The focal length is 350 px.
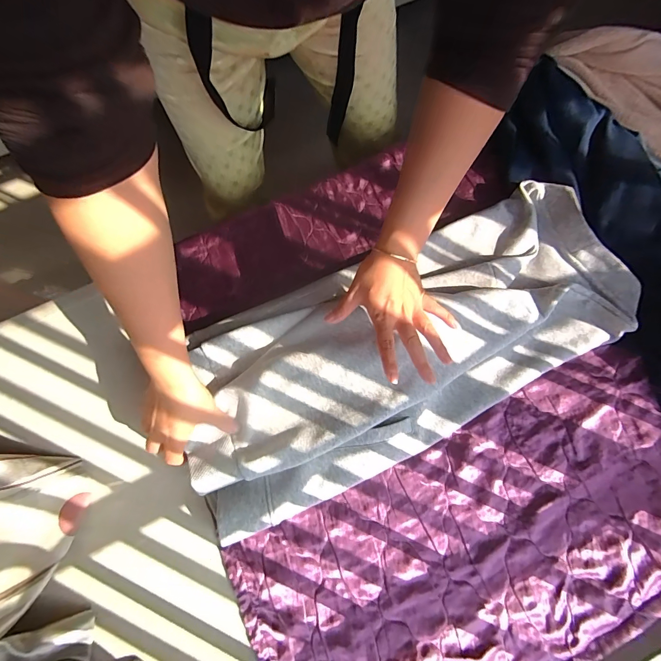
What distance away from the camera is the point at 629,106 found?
1.922 feet

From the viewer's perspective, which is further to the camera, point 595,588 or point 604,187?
point 604,187

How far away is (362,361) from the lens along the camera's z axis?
460 millimetres

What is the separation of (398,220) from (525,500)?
40.4cm

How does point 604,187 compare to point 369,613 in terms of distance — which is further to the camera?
point 604,187

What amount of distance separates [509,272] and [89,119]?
519 mm

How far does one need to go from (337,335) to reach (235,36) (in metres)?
0.396

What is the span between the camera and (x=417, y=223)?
14.83 inches

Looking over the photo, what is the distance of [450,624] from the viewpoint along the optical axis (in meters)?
0.436

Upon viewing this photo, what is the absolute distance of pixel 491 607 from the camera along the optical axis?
441mm

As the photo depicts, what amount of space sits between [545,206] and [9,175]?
63.23 inches

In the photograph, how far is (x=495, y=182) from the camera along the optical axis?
1.859 feet

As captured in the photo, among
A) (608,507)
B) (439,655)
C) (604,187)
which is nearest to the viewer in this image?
(439,655)

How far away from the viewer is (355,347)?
466 mm

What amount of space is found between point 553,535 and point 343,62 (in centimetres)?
72.3

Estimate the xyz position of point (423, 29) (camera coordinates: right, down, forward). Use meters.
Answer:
(0.173, -0.558, 0.656)

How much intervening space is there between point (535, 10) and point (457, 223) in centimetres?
30.8

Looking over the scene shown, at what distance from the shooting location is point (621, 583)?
444 millimetres

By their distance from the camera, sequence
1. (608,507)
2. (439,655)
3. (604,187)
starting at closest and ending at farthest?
(439,655) < (608,507) < (604,187)

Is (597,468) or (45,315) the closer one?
(597,468)

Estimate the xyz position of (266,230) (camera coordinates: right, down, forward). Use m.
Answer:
(-0.103, -0.162, 0.573)

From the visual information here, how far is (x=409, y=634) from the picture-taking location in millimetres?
434

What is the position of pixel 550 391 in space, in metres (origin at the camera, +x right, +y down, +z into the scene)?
(0.319, 0.088, 0.512)
